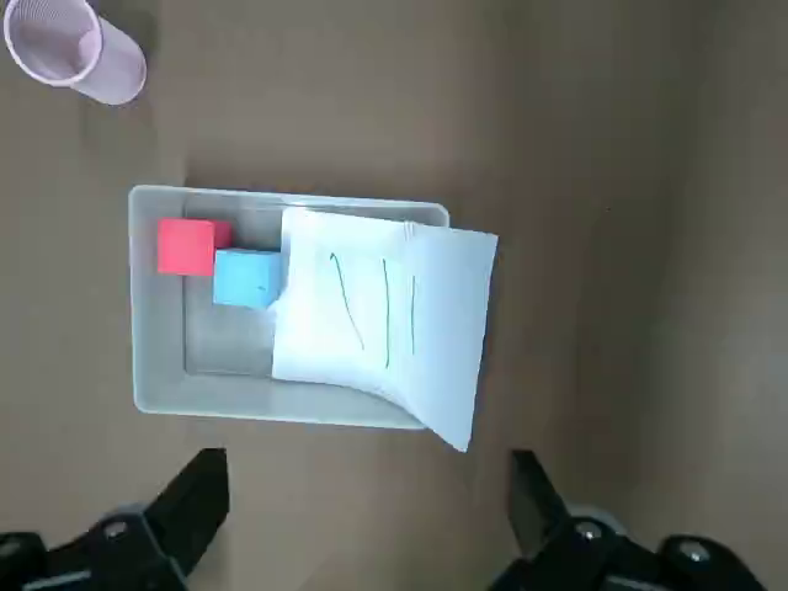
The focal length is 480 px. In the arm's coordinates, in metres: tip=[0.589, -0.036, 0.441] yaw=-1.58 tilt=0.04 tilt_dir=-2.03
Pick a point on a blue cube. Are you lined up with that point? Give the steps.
Blue cube: pixel (245, 277)
Going straight down, the gripper lands at: (384, 292)
Error right in the picture ≈ -0.152 m
Error up in the picture ≈ 0.025 m
Picture right, in the arm's axes = (cos(yaw), sin(yaw)) = (cos(-1.58), sin(-1.58)) = (-0.009, -1.000)
Picture up, in the arm's axes = (-sin(yaw), cos(yaw)) = (1.000, -0.009)
Move = error right · picture right + error up · picture up = -0.152 · (-0.009, -1.000) + 0.025 · (1.000, -0.009) = (0.026, 0.152) m
Target = tip + move = (0.589, -0.036) + (0.026, 0.152) = (0.615, 0.116) m
Distance to move = √(0.026² + 0.152²) = 0.154 m
Lined up (within 0.02 m)? 0.154 ≥ 0.02, so no
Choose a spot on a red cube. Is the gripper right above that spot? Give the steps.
Red cube: pixel (186, 245)
Going straight down, the gripper lands at: (384, 292)
Error right in the picture ≈ -0.215 m
Error up in the picture ≈ 0.060 m
Picture right, in the arm's axes = (cos(yaw), sin(yaw)) = (cos(-1.58), sin(-1.58)) = (-0.009, -1.000)
Picture up, in the arm's axes = (-sin(yaw), cos(yaw)) = (1.000, -0.009)
Move = error right · picture right + error up · picture up = -0.215 · (-0.009, -1.000) + 0.060 · (1.000, -0.009) = (0.062, 0.214) m
Target = tip + move = (0.589, -0.036) + (0.062, 0.214) = (0.651, 0.178) m
Distance to move = √(0.062² + 0.214²) = 0.223 m
Lined up (within 0.02 m)? 0.223 ≥ 0.02, so no
